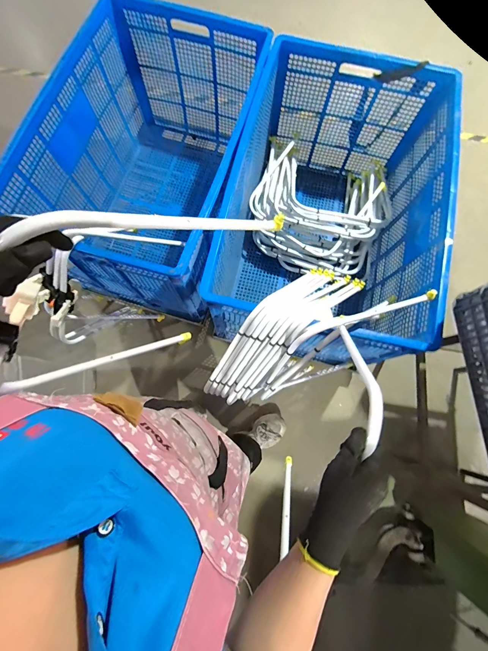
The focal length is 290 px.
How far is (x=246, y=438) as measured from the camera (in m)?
1.197

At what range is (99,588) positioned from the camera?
0.168m

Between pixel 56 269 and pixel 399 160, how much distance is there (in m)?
1.522

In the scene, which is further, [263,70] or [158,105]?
[158,105]

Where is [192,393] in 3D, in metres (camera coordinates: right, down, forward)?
(-0.260, 0.340, 1.448)

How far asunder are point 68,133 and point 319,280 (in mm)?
1143

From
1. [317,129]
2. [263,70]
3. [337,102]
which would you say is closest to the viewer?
[263,70]

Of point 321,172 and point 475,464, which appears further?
point 321,172

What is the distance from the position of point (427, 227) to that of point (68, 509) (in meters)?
1.198

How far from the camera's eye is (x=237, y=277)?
1.423 m

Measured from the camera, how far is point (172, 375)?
1418mm

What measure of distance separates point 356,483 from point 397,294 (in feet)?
3.086

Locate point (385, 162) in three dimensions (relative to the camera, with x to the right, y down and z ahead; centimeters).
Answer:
(70.7, -81.3, 144.2)

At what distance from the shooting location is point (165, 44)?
1.266 metres

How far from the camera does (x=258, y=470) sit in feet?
4.638

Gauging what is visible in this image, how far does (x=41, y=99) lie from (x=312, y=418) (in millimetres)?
1668

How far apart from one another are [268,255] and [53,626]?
1376mm

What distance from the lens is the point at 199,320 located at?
138.5 cm

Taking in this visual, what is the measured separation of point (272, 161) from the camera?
141.3cm

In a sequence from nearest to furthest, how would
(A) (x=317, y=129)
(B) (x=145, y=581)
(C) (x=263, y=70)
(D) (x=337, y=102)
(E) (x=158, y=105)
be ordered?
(B) (x=145, y=581), (C) (x=263, y=70), (D) (x=337, y=102), (A) (x=317, y=129), (E) (x=158, y=105)

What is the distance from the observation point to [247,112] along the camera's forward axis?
3.134 ft

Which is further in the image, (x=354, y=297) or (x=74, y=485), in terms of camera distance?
(x=354, y=297)

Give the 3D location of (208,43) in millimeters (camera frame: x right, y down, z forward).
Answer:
(-146, -1159, 1188)
